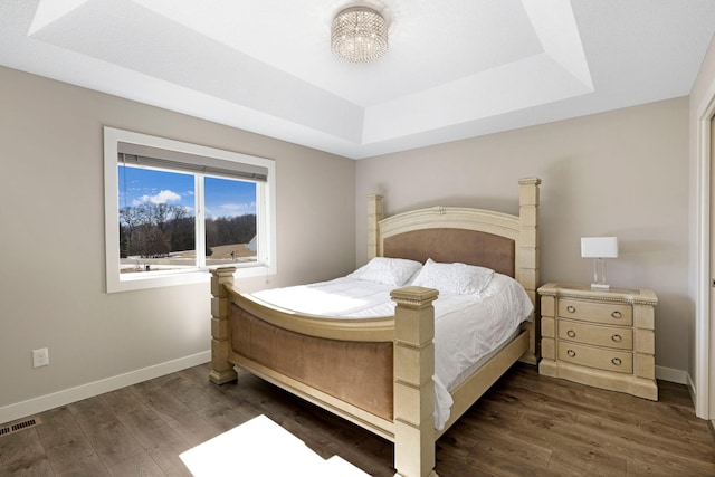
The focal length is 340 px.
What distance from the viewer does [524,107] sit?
2.92 m

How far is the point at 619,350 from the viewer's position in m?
2.58

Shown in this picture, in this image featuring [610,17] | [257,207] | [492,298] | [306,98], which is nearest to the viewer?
[610,17]

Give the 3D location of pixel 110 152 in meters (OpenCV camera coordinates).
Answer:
(-1.93, -0.67, 2.65)

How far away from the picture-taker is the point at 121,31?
2.10 m

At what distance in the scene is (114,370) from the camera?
270 cm

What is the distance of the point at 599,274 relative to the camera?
3047 millimetres

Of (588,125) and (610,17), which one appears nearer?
(610,17)

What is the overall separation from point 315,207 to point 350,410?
110 inches

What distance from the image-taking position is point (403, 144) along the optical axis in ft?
13.2

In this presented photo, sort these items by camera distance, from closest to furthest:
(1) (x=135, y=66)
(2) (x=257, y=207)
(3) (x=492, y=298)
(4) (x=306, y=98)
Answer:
(1) (x=135, y=66) < (3) (x=492, y=298) < (4) (x=306, y=98) < (2) (x=257, y=207)

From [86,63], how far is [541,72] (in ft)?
10.7

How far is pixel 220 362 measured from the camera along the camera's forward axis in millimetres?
2785

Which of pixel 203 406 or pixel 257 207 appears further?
pixel 257 207

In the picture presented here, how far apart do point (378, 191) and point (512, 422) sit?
3.12 metres

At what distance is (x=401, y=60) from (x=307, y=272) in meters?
2.55

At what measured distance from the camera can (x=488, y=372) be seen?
234cm

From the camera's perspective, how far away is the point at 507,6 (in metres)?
2.09

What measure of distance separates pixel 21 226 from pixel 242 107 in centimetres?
175

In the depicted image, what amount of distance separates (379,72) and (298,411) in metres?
2.75

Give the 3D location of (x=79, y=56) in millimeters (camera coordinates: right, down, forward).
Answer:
(-1731, -1135, 2127)

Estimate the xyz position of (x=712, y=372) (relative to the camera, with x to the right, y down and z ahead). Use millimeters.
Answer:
(2161, 817, 2078)

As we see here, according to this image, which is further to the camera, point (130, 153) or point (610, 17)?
point (130, 153)
